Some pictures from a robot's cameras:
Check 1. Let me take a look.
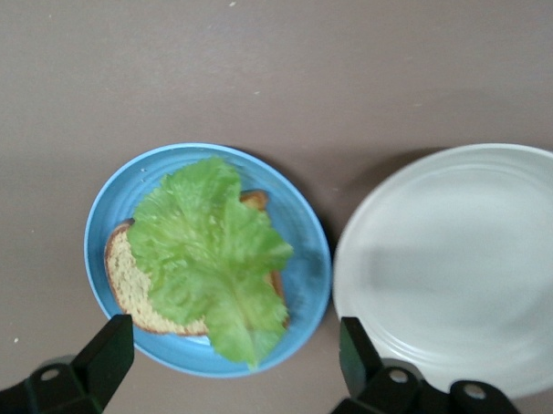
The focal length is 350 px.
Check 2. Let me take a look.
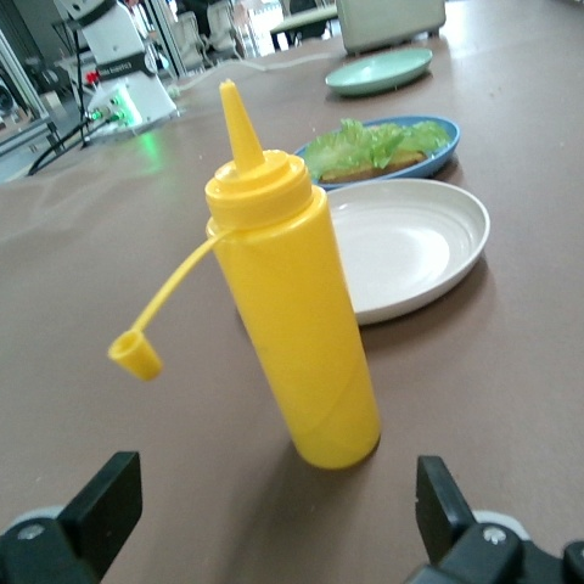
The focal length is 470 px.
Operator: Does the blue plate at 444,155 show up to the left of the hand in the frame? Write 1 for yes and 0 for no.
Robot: 0
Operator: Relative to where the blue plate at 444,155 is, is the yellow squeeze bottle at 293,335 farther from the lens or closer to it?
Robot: closer
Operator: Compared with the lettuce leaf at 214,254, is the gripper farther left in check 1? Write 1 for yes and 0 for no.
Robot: 0
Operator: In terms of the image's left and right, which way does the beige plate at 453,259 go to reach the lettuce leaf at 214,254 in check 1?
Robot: left
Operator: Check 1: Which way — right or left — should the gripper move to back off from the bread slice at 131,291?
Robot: right
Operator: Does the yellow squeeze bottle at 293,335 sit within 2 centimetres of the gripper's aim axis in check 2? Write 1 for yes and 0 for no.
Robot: 0
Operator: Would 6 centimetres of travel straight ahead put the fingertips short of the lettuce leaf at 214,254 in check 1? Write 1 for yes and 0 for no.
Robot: 1
